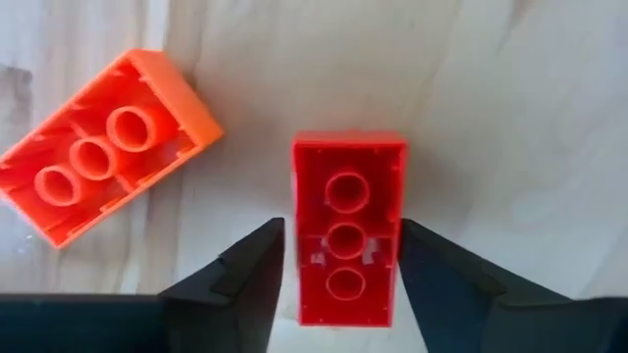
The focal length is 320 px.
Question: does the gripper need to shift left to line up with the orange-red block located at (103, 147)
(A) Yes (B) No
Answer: A

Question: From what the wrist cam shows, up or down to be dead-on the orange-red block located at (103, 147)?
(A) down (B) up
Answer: B

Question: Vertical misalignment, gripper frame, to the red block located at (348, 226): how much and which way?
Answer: Up: 1.1 centimetres

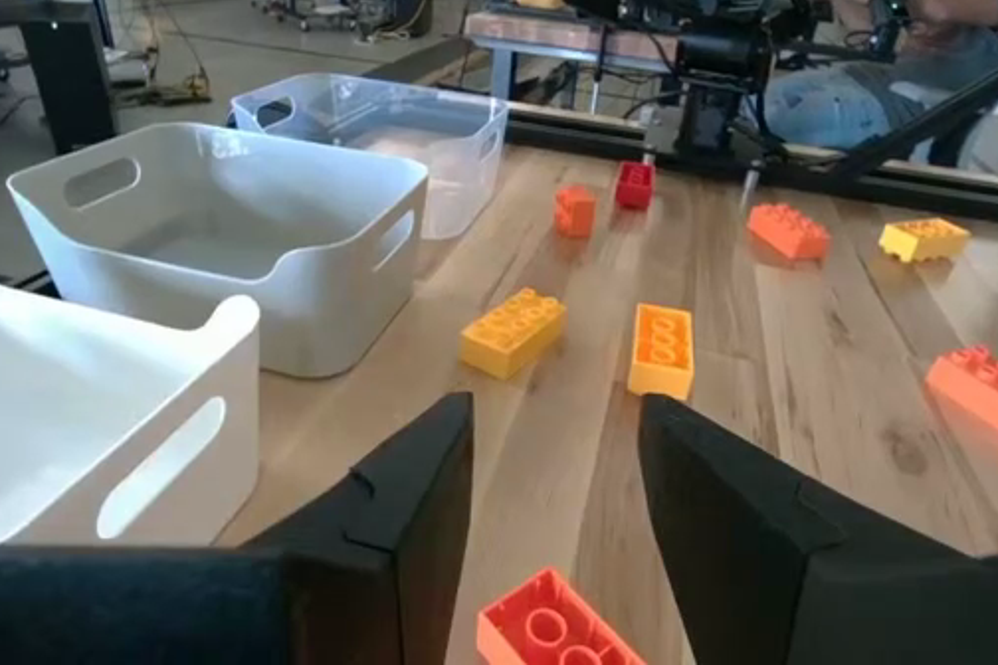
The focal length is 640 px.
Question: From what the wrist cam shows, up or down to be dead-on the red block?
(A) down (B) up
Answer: A

